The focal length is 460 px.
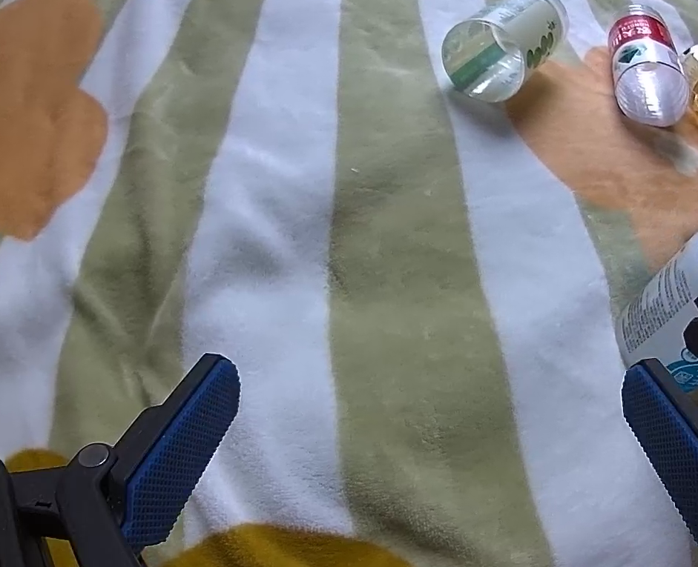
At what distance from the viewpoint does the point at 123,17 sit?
309 millimetres

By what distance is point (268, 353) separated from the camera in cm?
19.3

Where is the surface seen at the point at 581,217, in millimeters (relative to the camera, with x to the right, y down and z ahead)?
(133, -37, 238)

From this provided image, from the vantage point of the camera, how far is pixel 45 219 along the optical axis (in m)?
0.221

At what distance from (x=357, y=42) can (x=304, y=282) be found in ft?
0.693

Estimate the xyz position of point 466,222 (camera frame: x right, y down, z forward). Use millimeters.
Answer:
(61, -32, 233)

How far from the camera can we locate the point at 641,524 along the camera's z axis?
15.0 centimetres

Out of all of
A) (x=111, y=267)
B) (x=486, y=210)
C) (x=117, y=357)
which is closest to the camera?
(x=117, y=357)

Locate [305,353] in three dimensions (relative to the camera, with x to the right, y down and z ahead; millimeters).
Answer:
(-19, 30, 195)

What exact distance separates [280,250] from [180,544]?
142 millimetres

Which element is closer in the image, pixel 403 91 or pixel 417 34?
pixel 403 91

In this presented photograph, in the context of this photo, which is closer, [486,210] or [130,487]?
[130,487]

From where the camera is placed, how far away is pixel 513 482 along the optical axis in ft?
0.539

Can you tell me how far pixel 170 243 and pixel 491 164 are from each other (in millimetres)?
185

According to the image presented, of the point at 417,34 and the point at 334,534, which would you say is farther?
the point at 417,34

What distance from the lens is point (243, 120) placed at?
0.266 m

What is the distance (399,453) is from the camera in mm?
171

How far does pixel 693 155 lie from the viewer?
0.894ft

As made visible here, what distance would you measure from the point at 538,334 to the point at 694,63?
0.970ft

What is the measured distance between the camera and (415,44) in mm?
321

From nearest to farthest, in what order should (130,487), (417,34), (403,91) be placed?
(130,487) → (403,91) → (417,34)

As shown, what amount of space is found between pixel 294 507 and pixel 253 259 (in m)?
0.114
